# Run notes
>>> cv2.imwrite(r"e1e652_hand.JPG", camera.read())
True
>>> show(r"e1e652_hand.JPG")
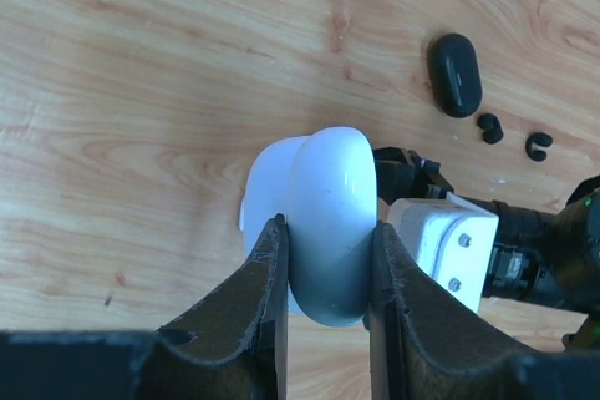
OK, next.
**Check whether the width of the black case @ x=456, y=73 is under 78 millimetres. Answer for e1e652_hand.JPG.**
Yes

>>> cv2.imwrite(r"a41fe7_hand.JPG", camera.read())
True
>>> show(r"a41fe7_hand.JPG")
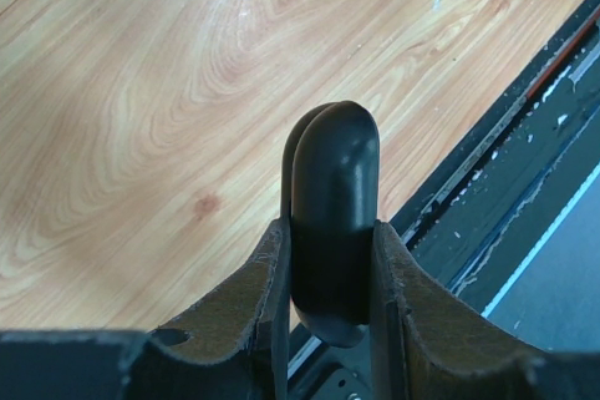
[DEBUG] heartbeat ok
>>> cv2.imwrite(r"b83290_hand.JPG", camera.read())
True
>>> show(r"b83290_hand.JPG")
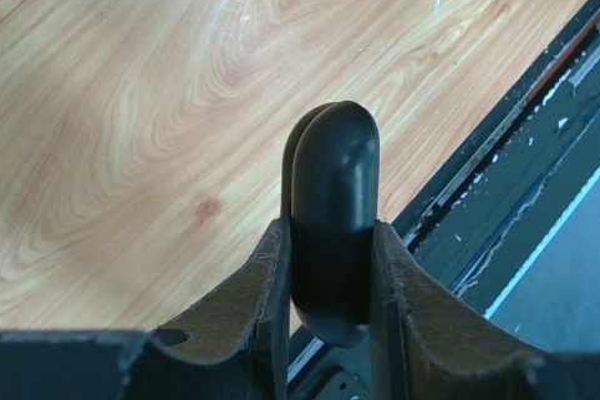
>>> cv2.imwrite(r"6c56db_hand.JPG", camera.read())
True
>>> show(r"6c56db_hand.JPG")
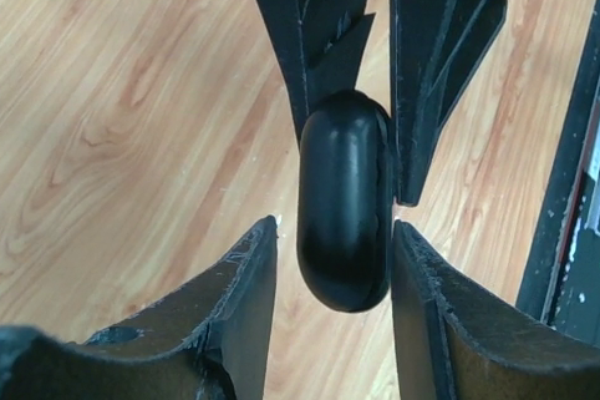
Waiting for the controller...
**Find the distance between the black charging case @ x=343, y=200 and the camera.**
151 millimetres

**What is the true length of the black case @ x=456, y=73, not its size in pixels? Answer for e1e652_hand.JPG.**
67 millimetres

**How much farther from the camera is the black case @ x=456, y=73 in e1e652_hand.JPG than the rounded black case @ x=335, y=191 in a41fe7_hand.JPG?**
283 millimetres

